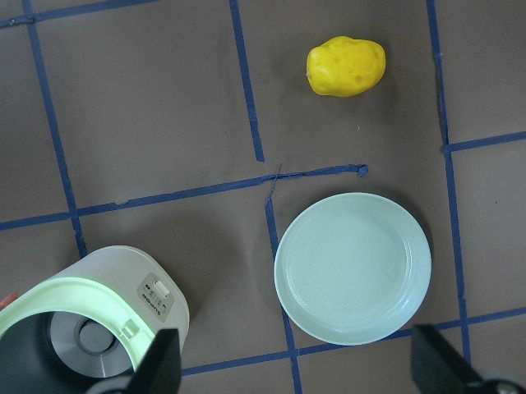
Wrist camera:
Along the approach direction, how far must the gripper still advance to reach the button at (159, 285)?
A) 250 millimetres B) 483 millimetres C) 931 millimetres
A
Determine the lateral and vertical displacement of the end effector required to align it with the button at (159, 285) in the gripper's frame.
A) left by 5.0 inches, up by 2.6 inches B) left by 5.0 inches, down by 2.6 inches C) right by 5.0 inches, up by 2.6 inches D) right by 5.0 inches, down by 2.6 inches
B
